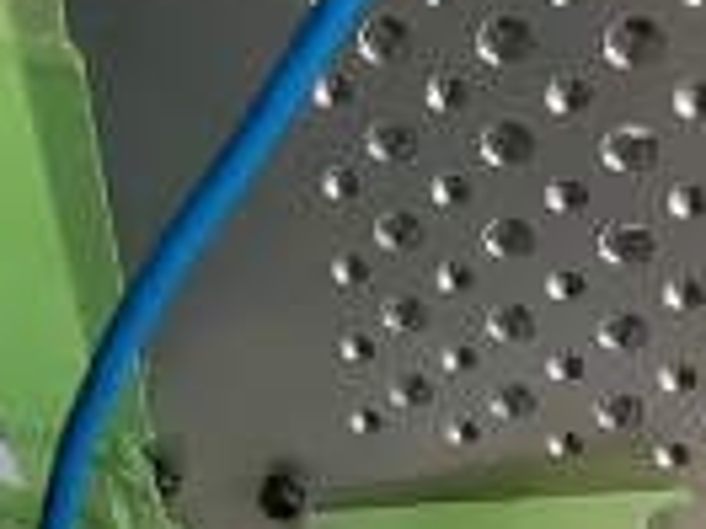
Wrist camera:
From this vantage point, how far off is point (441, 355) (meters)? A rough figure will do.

0.33 m.

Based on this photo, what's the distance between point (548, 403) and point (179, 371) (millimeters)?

78 mm.

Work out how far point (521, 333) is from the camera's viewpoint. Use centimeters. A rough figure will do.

32 cm.

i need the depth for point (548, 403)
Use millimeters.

329 mm.

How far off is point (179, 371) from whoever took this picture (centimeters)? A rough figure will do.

35 cm.

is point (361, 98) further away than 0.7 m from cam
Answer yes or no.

No.

